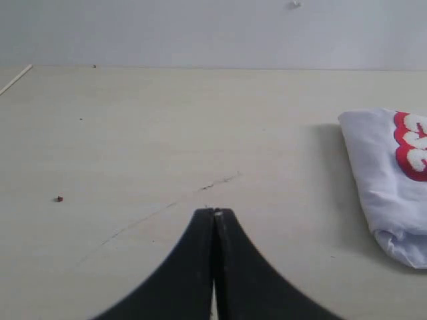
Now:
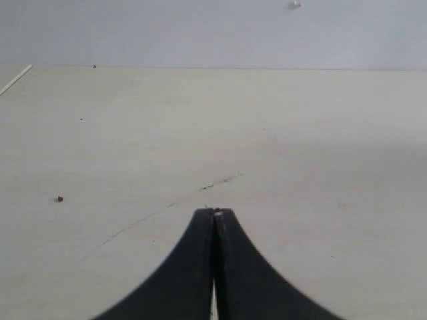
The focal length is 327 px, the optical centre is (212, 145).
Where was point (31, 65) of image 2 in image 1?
[31, 65]
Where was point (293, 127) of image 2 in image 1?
[293, 127]
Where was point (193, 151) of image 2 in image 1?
[193, 151]
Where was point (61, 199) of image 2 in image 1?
[61, 199]
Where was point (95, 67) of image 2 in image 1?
[95, 67]
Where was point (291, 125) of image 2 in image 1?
[291, 125]
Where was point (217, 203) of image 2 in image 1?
[216, 203]
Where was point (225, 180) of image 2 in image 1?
[224, 180]
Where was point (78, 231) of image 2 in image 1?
[77, 231]
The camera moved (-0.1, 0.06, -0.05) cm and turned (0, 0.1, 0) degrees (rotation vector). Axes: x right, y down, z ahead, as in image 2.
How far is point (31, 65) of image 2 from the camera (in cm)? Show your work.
In image 1: (31, 65)
Lens distortion: small
Without the rotation = (31, 65) rotated by (0, -0.1, 0) degrees = (30, 65)
Parallax in x = 30 - 31 = -1 px, too small to triangulate
Depth by eye: about 68.0 cm
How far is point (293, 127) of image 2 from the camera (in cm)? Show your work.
In image 1: (293, 127)
Lens distortion: small
Without the rotation = (293, 127) rotated by (0, -0.1, 0) degrees = (292, 127)
Parallax in x = 292 - 293 = -1 px, too small to triangulate
Depth by eye: about 50.0 cm
